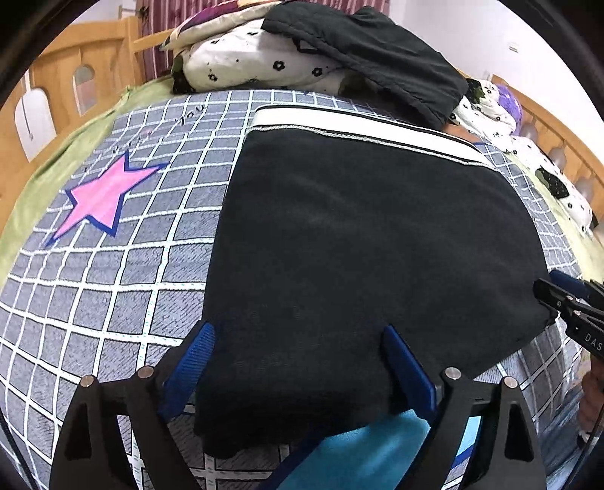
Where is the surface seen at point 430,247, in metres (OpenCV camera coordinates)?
(0.092, -0.010, 0.142)

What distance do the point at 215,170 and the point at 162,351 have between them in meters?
0.189

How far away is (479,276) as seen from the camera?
0.128 meters

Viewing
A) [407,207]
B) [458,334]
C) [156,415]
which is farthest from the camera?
[407,207]

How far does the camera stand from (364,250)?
0.456 feet

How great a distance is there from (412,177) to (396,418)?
0.613 feet

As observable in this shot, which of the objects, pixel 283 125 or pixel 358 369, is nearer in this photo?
pixel 358 369

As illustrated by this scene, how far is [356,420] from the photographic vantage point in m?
0.090

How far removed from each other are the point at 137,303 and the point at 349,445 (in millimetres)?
158

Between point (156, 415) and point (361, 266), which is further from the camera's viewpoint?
point (361, 266)

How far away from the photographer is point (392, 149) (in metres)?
0.195

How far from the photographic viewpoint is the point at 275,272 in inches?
4.99

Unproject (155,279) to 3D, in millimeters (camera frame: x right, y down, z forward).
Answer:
(-102, 12, 144)

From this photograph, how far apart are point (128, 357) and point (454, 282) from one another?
0.702 ft

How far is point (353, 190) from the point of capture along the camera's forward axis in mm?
167

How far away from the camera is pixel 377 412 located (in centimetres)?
9.0

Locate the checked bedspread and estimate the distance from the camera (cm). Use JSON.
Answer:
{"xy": [113, 286], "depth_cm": 13.7}

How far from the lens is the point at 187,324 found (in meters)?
0.127
